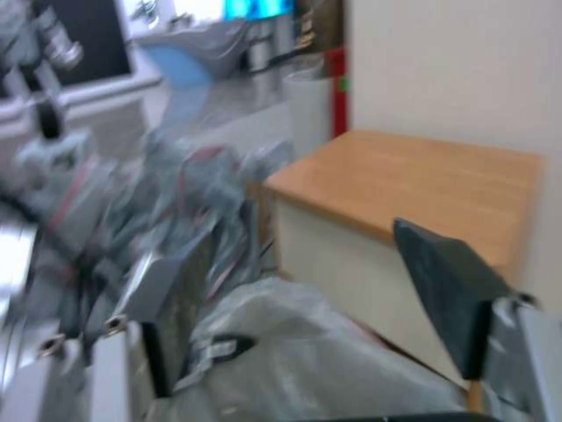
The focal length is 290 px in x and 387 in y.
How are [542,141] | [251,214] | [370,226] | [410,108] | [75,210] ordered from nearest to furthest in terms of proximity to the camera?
[370,226], [542,141], [410,108], [75,210], [251,214]

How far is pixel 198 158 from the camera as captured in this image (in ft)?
3.387

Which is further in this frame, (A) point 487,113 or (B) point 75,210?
(B) point 75,210

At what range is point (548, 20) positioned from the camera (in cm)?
49.0

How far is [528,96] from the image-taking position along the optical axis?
1.753 ft

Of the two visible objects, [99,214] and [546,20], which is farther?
[99,214]

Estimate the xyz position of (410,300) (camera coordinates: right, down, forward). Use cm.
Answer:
(19.4, 10.0, 43.2)

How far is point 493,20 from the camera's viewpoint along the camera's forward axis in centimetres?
53.7

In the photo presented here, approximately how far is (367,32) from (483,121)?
305 millimetres

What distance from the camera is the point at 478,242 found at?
359mm

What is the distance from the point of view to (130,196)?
0.973 m

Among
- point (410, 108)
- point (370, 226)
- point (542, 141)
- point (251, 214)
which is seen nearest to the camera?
point (370, 226)

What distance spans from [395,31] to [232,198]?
2.141ft

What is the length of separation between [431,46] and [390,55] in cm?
9.2

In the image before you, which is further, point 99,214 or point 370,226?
point 99,214

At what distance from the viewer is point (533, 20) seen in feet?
1.644

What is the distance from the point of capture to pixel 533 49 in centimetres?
51.2

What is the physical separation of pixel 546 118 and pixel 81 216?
1145 mm

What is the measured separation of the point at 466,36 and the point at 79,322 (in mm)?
1058

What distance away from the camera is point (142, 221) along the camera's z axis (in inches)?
37.06

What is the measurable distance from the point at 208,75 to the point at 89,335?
17.063 ft

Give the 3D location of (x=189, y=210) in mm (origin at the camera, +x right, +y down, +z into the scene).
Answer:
(-340, -6, 1052)

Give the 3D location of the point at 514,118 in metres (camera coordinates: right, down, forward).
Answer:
(0.458, -0.139, 0.559)
